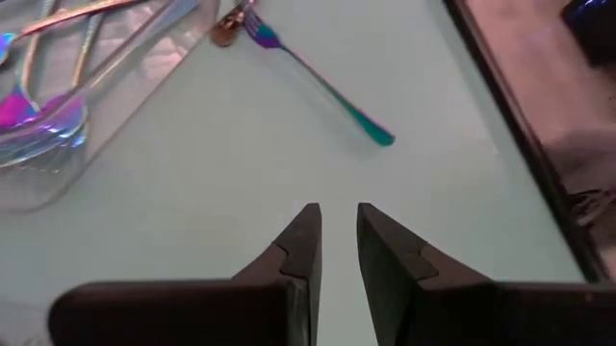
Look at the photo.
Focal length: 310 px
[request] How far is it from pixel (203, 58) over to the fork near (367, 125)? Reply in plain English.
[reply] roughly 15.9 cm
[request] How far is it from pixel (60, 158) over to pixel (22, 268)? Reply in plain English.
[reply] roughly 7.3 cm
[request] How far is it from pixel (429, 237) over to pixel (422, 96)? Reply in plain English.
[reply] roughly 15.3 cm
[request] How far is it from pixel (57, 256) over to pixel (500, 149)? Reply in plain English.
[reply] roughly 42.0 cm
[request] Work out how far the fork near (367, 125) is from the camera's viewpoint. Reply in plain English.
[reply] Maybe 29.7 cm.
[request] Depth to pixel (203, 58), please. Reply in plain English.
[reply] Roughly 27.0 cm.
